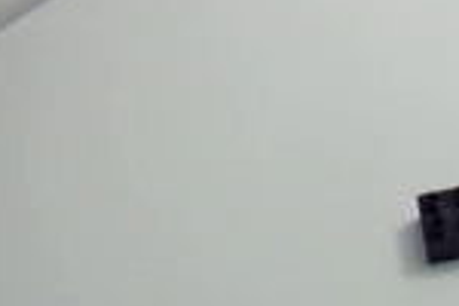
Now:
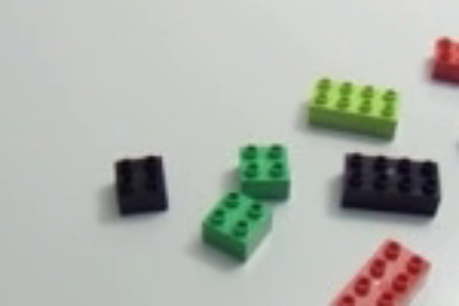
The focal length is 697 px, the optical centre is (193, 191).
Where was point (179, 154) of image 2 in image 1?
out of view
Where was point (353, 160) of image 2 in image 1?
out of view
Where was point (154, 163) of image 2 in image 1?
out of view
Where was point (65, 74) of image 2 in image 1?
[341, 79]
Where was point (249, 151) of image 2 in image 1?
out of view
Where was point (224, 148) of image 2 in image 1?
out of view
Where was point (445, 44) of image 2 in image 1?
out of view
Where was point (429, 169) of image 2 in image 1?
out of view
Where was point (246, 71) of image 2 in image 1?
out of view
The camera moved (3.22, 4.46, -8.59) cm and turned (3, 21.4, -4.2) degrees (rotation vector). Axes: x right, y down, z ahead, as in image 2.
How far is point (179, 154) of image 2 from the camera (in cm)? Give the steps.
Match in image 1: out of view, so can't triangulate
Estimated depth ≈ 48.0 cm
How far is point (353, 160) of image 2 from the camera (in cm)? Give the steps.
Match in image 1: out of view, so can't triangulate
Estimated depth ≈ 43.8 cm
